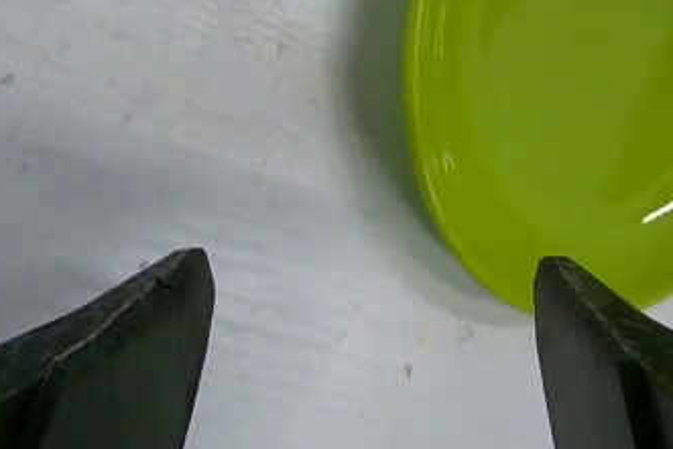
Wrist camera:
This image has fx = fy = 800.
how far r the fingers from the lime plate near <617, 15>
11.1 cm
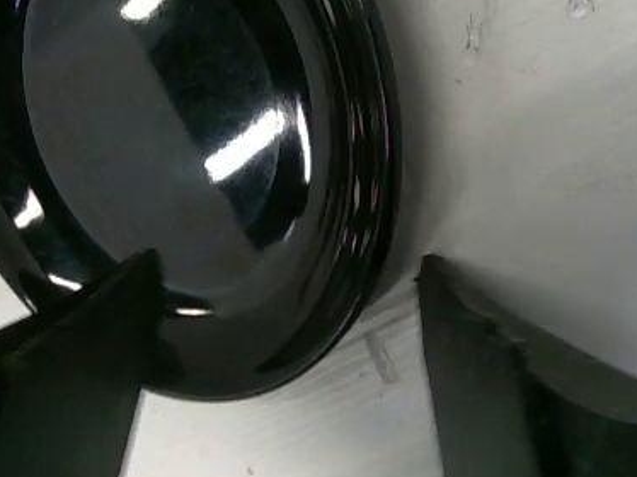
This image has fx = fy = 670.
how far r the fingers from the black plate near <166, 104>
5.2 cm
